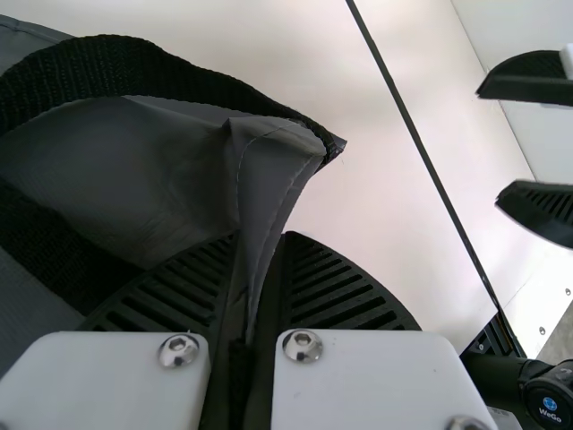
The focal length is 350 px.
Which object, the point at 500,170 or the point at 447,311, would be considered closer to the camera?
the point at 447,311

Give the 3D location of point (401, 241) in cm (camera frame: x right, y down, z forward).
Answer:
(16.1, 4.5, 48.9)

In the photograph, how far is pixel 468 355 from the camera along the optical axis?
501mm

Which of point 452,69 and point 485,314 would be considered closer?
point 485,314

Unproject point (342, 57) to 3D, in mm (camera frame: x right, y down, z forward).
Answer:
(84, -228, 523)

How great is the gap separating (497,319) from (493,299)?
0.101ft

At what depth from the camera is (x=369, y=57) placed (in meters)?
0.552

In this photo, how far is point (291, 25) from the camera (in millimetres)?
489

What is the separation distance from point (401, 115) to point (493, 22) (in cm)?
34.6

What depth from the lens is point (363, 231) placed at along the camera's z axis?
0.459 m

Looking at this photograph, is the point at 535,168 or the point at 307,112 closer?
the point at 307,112

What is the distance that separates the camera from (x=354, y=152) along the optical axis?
0.487m

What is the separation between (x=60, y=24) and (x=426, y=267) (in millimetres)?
526

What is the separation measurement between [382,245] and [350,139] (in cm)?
15.4

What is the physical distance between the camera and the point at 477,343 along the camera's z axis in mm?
517

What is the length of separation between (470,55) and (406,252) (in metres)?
0.482

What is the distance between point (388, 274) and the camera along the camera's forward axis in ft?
1.522

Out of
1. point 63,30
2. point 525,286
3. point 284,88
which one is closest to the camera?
point 63,30

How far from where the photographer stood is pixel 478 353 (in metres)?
0.510

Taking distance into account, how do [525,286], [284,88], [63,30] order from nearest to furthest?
[63,30] < [284,88] < [525,286]

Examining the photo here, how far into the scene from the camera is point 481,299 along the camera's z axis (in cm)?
54.5

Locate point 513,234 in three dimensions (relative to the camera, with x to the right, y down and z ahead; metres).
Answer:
(0.415, 0.045, 0.633)

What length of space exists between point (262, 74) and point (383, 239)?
0.269 m
